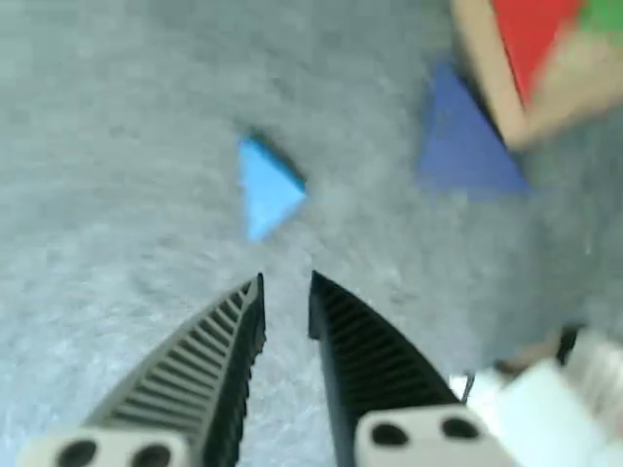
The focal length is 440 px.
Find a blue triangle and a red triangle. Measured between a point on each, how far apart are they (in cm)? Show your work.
Blue triangle: at (274, 189), depth: about 16.4 cm
Red triangle: at (531, 23), depth: about 14.8 cm
Offset in the image plane: about 10.2 cm
Depth offset = 16.4 - 14.8 = 1.6 cm
Distance = sqrt(offset in the image plane^2 + depth offset^2) = sqrt(10.2^2 + 1.6^2) = 10.3 cm
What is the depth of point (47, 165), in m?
0.162
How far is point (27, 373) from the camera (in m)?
0.215
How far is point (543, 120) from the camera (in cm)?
16.4
